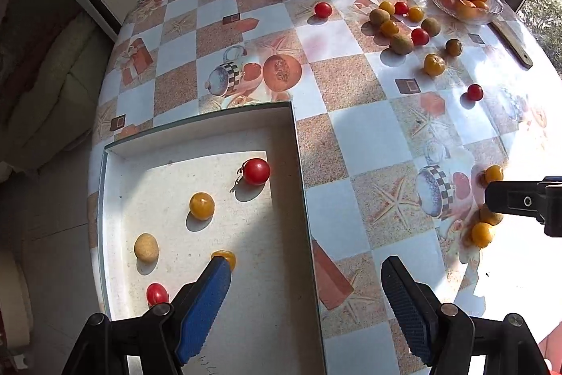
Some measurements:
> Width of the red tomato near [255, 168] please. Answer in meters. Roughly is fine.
~0.02 meters
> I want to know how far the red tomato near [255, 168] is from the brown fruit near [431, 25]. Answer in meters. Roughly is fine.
~0.27 meters
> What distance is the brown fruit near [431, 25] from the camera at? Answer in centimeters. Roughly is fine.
~22 centimeters
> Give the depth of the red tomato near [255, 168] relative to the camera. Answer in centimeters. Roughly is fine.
~20 centimeters
